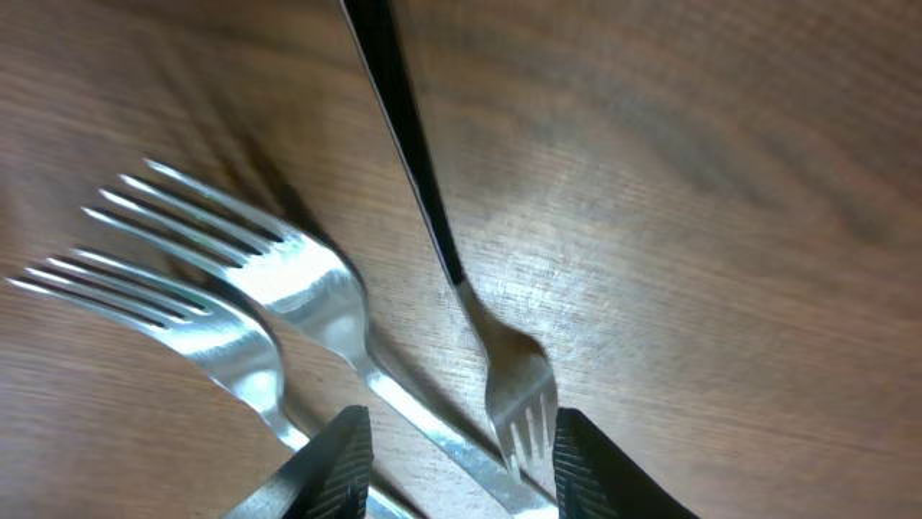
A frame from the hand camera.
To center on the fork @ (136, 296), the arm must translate left.
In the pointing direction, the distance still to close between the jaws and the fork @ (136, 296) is 3.7 cm.
